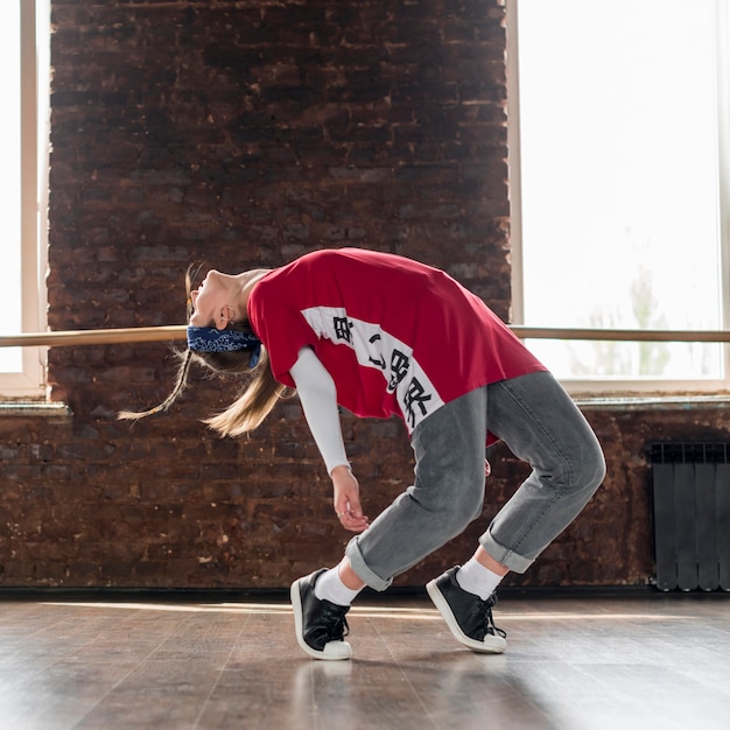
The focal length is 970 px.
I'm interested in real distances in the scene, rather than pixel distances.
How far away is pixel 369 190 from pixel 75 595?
1.84 meters

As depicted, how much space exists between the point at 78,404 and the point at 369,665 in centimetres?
212

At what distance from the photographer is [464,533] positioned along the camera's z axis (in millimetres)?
3570

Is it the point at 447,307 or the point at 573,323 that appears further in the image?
the point at 573,323

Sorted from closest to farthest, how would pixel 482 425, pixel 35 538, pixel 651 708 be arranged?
pixel 651 708 → pixel 482 425 → pixel 35 538

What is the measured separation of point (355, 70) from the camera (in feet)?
12.3

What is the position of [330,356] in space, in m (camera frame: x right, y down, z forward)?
(-0.07, -0.02, 2.05)

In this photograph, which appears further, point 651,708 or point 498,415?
point 498,415

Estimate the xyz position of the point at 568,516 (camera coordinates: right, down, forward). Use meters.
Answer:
(0.43, 0.32, 2.04)

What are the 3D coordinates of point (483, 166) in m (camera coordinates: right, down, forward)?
(0.46, -0.76, 3.73)

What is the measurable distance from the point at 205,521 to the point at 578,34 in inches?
99.2

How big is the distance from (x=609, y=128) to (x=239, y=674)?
3027 millimetres

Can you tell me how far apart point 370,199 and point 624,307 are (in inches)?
45.0

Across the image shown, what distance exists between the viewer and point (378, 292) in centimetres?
199

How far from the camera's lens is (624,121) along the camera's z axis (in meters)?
4.07

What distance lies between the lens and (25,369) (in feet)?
12.8

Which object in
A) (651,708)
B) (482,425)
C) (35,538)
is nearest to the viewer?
(651,708)

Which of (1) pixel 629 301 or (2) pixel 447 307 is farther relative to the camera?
(1) pixel 629 301

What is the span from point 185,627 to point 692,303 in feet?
8.19

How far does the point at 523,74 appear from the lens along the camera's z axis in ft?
13.3

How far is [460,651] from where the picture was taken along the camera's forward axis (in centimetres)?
208

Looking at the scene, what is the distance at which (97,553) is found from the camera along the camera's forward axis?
3.60 metres

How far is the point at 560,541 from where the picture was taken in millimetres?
3596
